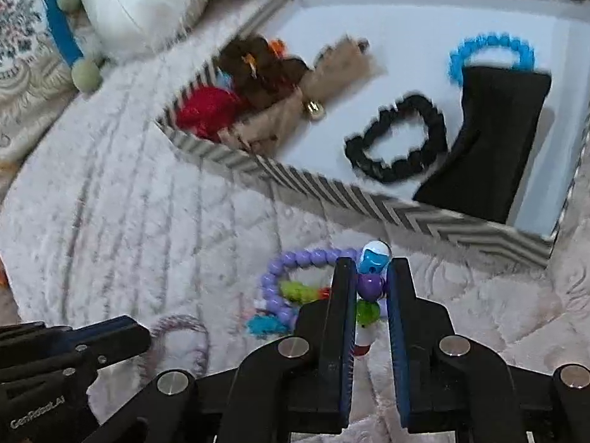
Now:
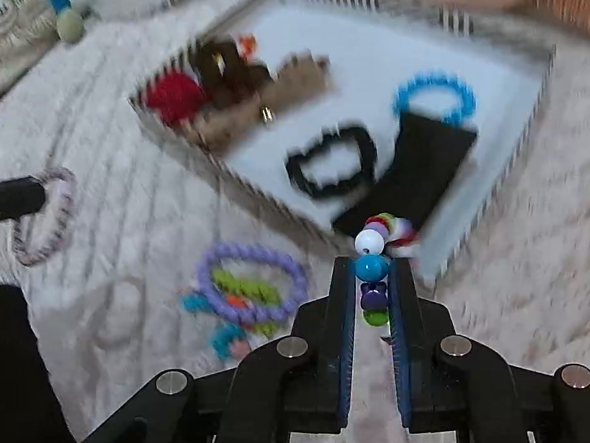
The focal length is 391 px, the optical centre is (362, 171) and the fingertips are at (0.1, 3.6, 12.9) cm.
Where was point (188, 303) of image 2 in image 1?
[255, 326]
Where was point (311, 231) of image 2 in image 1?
[390, 214]
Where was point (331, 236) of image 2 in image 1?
[418, 210]
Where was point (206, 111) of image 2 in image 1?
[244, 116]
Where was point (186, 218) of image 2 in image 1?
[239, 233]
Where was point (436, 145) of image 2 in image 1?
[514, 92]
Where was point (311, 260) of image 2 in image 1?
[395, 249]
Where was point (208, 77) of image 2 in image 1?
[241, 79]
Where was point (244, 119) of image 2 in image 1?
[288, 116]
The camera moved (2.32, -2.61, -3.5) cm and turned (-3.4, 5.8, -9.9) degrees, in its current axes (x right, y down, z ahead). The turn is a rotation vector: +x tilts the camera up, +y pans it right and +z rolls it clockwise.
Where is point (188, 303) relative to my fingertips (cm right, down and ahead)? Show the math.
Match in image 1: (255, 326)
Lens distortion: too large to triangulate
Depth by eye ≈ 22.9 cm
Right of the camera ≈ -11.5 cm
Down from the camera ≈ 8.7 cm
From the fingertips = (right, down, depth) - fingertips = (-11.5, 8.7, 22.9) - (0.1, 3.6, 12.9) = (-11.6, 5.1, 10.0) cm
Between the fingers? no
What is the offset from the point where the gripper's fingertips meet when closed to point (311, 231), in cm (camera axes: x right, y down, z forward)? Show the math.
Match in image 1: (390, 214)
Lens distortion: small
Corrected for the turn = (390, 214) rotated by (3.4, -5.8, 9.9) degrees = (345, 191)
Shift in y = 191 - 231 = -40 px
Pixels from centre = 191 - 171 = 20 px
Depth = (focal length × move down - pixels from centre × move ahead) / shift = (391 × (-2.61) - 20 × (-3.5)) / (-40) = (-1020.51 - (-70)) / (-40) = -950.51 / (-40) = 23.8 cm
Right of the camera = (x - centre x) × depth / focal length = (311 - 362) × 23.8 / 391 = -3.1 cm
Down from the camera = (y - centre y) × depth / focal length = (231 - 171) × 23.8 / 391 = 3.7 cm
From the fingertips = (right, down, depth) - fingertips = (-3.1, 3.7, 23.8) - (0.1, 3.6, 12.9) = (-3.2, 0.1, 10.9) cm
Between the fingers? no
